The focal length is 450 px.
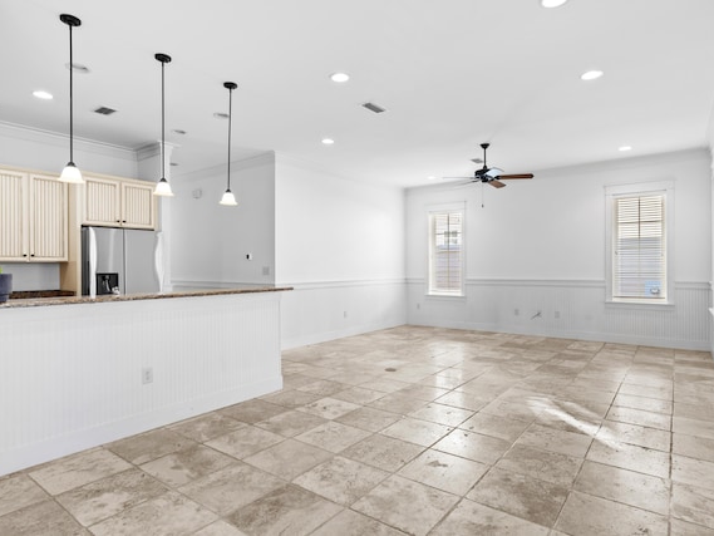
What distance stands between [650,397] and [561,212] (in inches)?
156

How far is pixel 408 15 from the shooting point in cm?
291

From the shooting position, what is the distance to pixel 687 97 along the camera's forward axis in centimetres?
429

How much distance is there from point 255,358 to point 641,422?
11.0ft

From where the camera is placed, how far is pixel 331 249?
7492 millimetres

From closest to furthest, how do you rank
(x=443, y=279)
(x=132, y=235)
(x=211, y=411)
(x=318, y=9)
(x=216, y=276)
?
(x=318, y=9)
(x=211, y=411)
(x=132, y=235)
(x=216, y=276)
(x=443, y=279)

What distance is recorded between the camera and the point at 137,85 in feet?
13.3

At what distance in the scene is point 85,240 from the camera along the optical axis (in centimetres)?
514

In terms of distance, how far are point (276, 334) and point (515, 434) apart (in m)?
2.39

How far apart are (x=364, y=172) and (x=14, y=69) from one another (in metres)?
4.97

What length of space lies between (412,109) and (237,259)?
367 centimetres

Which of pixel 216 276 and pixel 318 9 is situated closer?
pixel 318 9

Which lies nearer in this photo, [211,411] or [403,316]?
[211,411]

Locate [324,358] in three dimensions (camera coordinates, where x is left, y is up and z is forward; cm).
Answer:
(44, -121, 599)

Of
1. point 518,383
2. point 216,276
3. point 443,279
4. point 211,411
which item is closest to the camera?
point 211,411

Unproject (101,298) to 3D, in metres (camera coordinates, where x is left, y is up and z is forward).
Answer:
(1.77, -0.21, 3.12)

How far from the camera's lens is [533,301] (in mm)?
7760

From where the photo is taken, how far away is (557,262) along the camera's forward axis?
295 inches

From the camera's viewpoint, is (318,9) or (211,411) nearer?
(318,9)

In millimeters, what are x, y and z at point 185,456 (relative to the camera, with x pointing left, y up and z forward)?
(1136, -1245, 2964)

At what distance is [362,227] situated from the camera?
816cm

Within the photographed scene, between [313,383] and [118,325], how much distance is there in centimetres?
211

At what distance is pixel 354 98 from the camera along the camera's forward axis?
4364 mm
